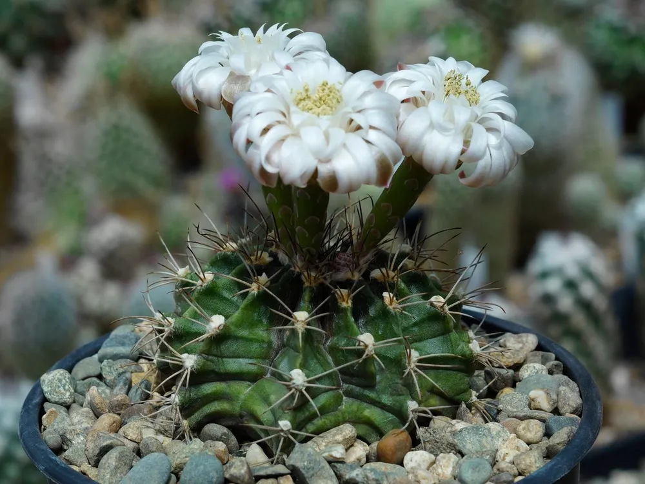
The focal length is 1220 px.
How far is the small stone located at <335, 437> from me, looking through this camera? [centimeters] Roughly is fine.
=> 30
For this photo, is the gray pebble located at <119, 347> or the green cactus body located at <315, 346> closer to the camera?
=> green cactus body
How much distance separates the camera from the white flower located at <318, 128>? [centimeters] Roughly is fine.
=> 27
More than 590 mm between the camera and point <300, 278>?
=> no
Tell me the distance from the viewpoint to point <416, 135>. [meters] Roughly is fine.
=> 0.28
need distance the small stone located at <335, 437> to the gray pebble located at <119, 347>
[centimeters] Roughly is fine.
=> 9
